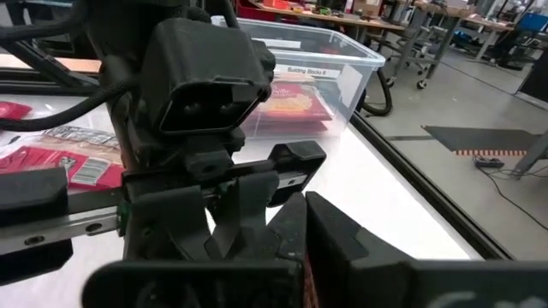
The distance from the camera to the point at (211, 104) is 120mm.
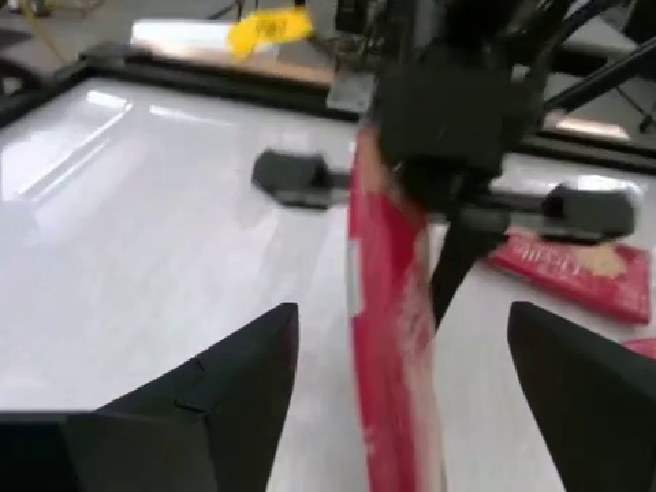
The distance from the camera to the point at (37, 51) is 2829mm.
